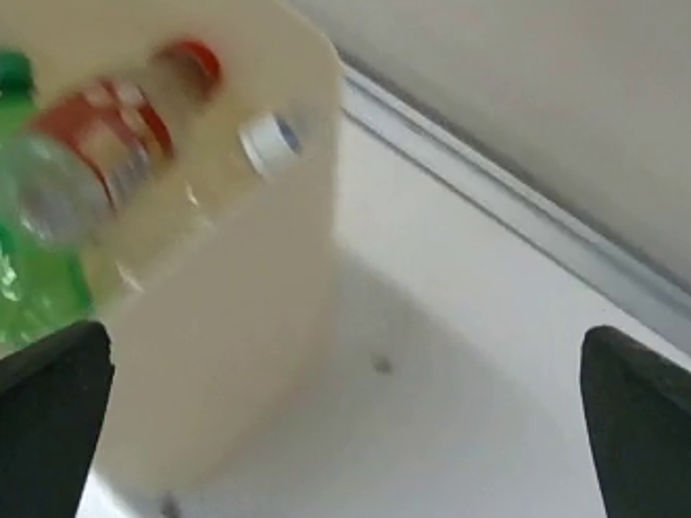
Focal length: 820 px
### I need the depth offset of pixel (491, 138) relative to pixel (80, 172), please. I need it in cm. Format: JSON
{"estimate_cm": 26}

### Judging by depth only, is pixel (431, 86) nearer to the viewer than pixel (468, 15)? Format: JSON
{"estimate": false}

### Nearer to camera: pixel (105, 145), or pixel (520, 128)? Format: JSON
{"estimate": "pixel (105, 145)"}

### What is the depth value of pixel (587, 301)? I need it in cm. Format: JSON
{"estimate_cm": 57}

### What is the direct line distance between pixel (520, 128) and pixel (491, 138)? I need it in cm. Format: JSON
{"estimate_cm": 3}

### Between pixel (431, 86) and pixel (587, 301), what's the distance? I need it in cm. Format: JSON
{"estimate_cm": 21}

